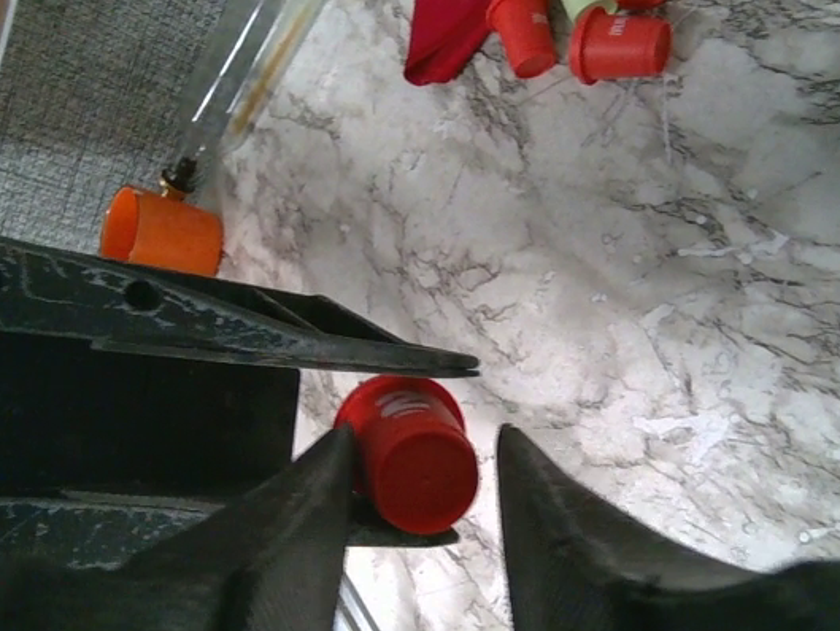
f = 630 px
How far are the gripper fingertips from the red cloth at (451, 30) (centimetres)? About 34.8 centimetres
If I'm looking through this camera, how far away is the red pod at (420, 461) (centimetres)? About 13.2 centimetres
